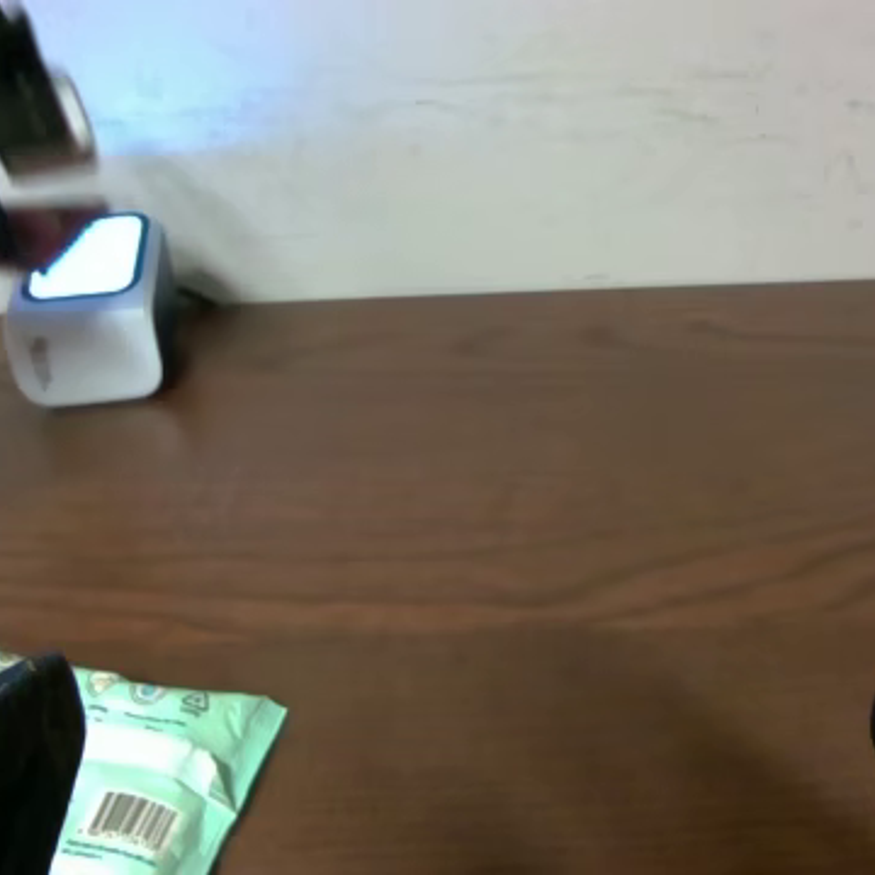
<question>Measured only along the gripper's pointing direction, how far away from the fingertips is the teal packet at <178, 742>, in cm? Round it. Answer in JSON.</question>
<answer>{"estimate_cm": 12}</answer>
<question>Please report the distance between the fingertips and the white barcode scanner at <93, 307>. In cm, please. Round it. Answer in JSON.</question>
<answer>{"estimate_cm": 45}</answer>
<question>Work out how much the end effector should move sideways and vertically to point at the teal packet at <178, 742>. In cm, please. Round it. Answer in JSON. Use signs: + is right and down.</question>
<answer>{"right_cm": -9, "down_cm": 12}</answer>
